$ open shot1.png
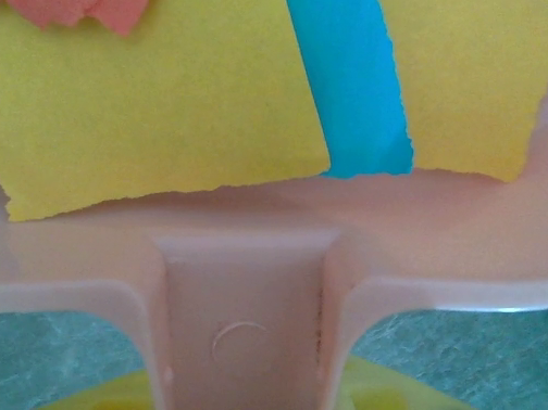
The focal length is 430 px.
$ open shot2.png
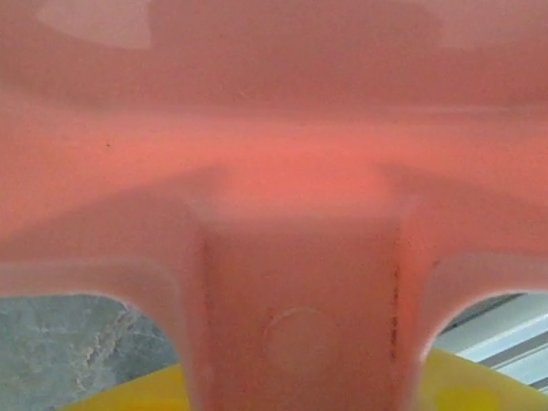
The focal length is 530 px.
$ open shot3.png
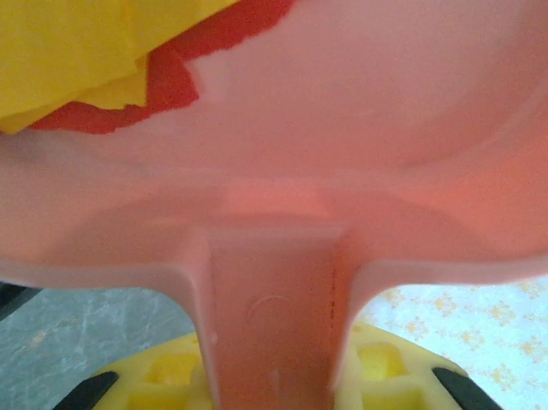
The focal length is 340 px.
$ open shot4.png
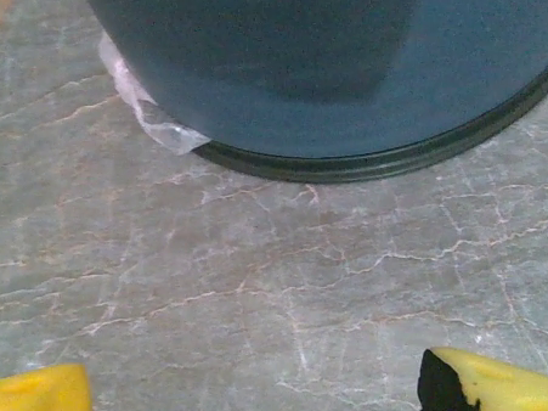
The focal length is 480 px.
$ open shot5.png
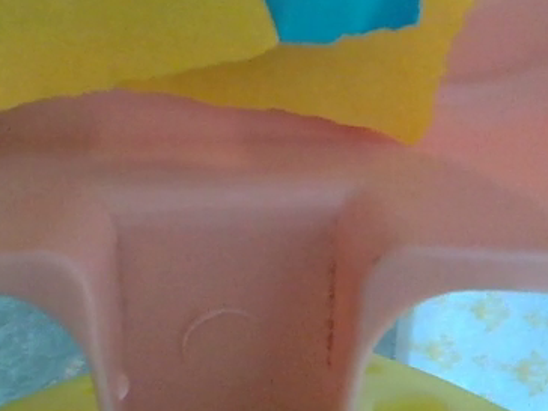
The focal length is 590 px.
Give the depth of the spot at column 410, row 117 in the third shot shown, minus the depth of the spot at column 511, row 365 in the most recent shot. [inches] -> -31.4
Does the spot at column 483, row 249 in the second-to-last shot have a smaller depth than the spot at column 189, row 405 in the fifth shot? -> No.
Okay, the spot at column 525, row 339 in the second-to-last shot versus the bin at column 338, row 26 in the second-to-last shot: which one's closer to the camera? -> bin at column 338, row 26 in the second-to-last shot
